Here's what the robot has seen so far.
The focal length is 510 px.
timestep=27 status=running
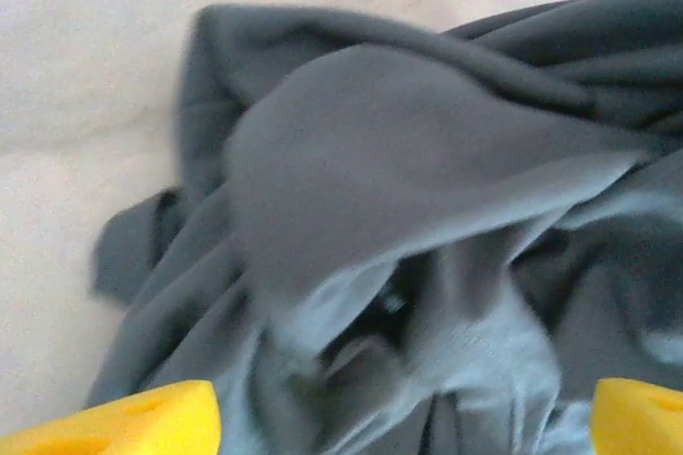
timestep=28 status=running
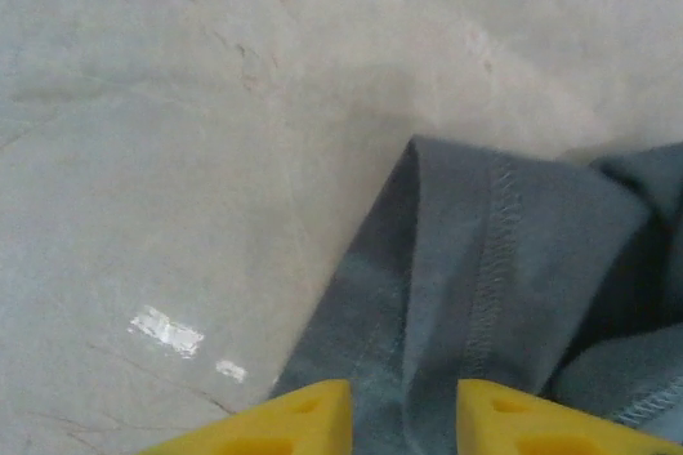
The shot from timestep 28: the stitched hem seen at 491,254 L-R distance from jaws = right 0.019 m
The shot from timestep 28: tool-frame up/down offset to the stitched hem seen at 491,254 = up 0.017 m
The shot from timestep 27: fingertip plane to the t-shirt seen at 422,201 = 0.069 m
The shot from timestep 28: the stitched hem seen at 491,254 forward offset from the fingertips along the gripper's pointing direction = 0.026 m
